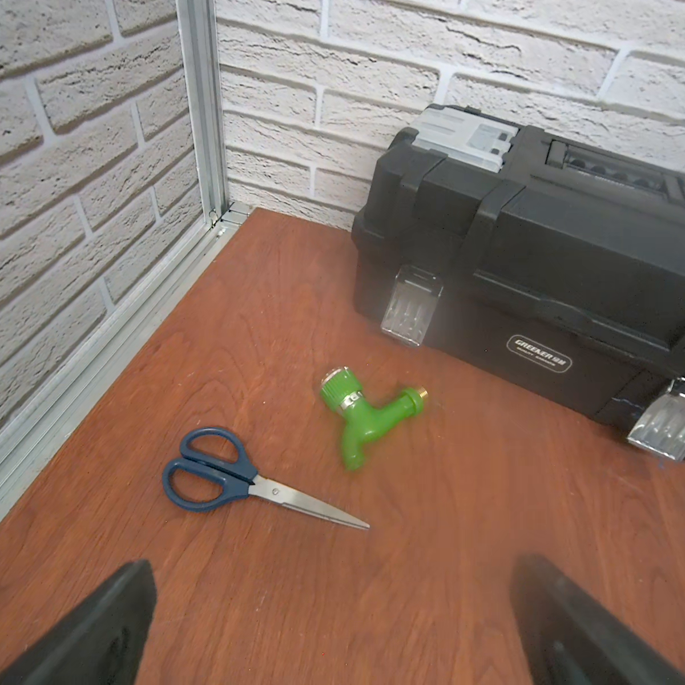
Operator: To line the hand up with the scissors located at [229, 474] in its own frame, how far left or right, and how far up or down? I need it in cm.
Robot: Left: 8.6 cm and down: 13.3 cm
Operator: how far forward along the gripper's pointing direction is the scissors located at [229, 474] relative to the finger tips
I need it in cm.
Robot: 17.3 cm
